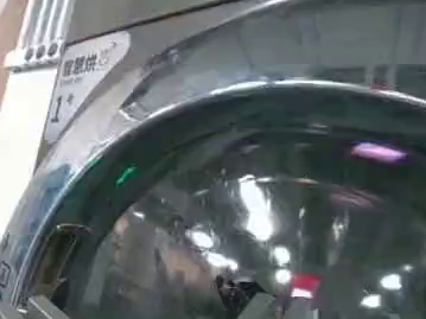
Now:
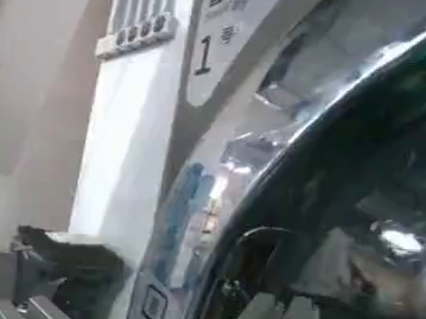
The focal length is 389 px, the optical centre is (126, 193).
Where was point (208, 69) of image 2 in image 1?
[57, 120]
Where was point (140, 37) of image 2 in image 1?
[47, 56]
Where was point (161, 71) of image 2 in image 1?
hidden
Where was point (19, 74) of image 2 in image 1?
out of view
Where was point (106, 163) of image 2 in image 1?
[9, 170]
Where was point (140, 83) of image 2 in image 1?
[46, 98]
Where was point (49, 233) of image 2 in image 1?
out of view
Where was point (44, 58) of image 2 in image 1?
out of view
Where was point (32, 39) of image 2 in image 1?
out of view
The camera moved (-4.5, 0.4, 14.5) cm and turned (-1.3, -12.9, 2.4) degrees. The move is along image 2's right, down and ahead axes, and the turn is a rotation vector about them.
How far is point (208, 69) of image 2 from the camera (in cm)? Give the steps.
Same point in image 1: (57, 120)
Lens distortion: small
With the camera's turn undone = (57, 120) rotated by (1.3, 12.9, -2.4) degrees = (142, 113)
Shift in x = 142 - 208 = -66 px
Pixels from centre = 142 - 126 = 16 px
Depth = (focal length * move right - pixels from centre * move ahead) / shift = (389 * (-4.5) - 16 * 14.5) / (-66) = (-1750.5 - 232) / (-66) = -1982.5 / (-66) = 30.0 cm
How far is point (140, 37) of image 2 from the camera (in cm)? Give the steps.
Same point in image 1: (47, 56)
Lens distortion: small
With the camera's turn undone = (47, 56) rotated by (1.3, 12.9, -2.4) degrees = (130, 51)
Shift in y = 51 - 37 = 14 px
Pixels from centre = 51 - 193 = -142 px
Depth = (focal length * move down - pixels from centre * move ahead) / shift = (389 * 0.4 - (-142) * 14.5) / 14 = (155.6 - (-2059)) / 14 = 2214.6 / 14 = 158.2 cm
